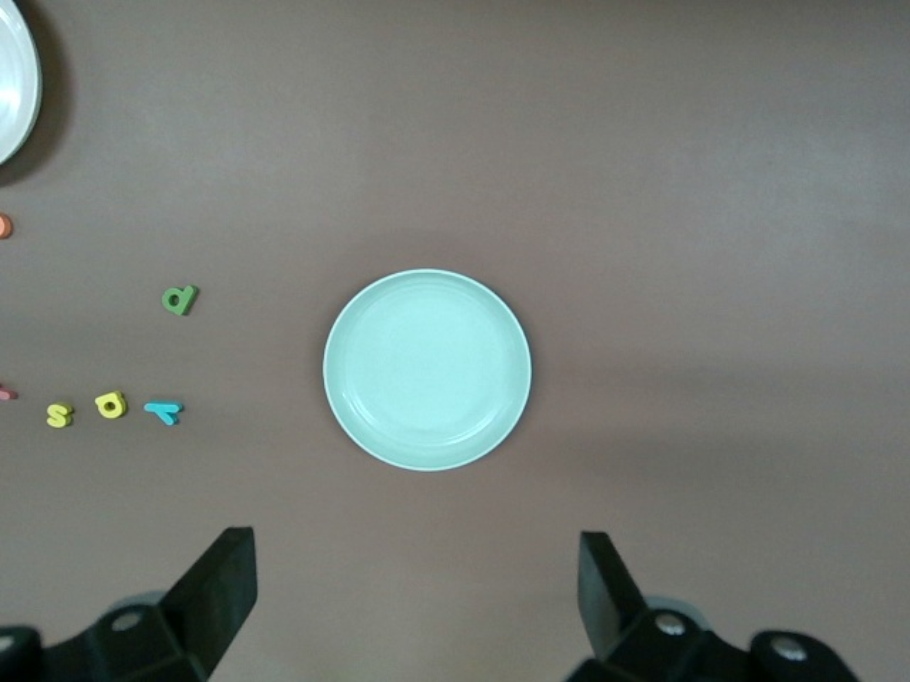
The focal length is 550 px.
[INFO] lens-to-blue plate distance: 54.3 cm
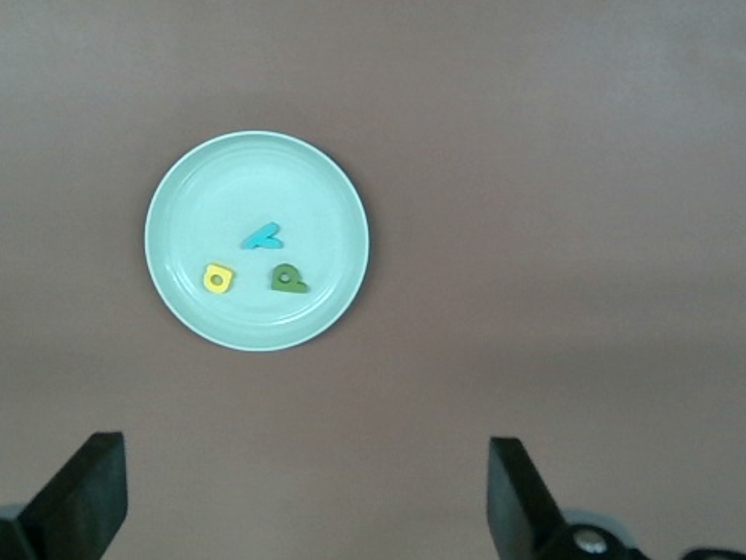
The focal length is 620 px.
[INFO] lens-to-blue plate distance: 56.5 cm
